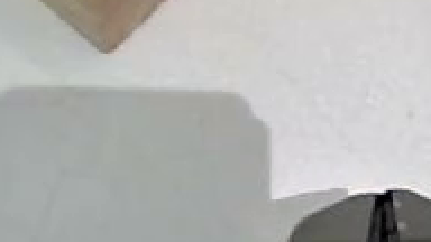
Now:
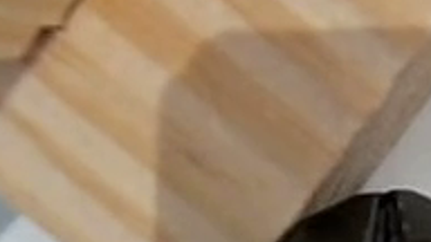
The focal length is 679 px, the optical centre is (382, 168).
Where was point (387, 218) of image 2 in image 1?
on the gripper
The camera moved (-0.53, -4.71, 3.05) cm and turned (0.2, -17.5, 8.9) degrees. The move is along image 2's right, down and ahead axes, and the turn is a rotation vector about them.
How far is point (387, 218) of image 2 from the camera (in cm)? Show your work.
Same point in image 1: it moves with the camera, so can't triangulate
Depth ~ 9.3 cm
